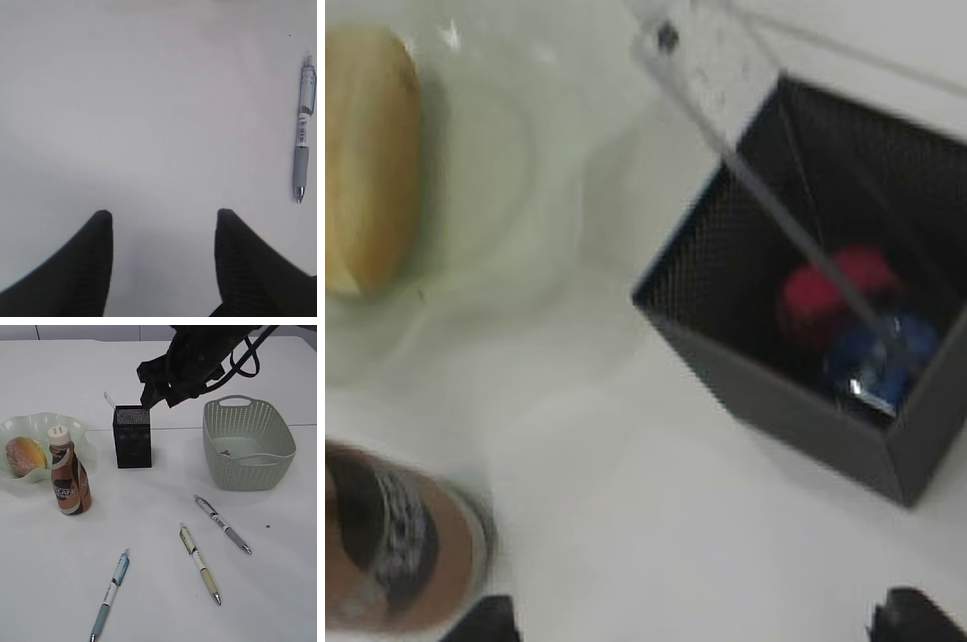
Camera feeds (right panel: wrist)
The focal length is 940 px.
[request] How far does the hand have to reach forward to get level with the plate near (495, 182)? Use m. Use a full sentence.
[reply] Projected onto the approach axis, the distance from the fingertips to the plate near (495, 182) comes to 0.288 m.
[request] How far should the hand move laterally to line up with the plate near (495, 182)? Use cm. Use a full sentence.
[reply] The side offset from the fingertips to the plate near (495, 182) works out to 7.3 cm to the left.
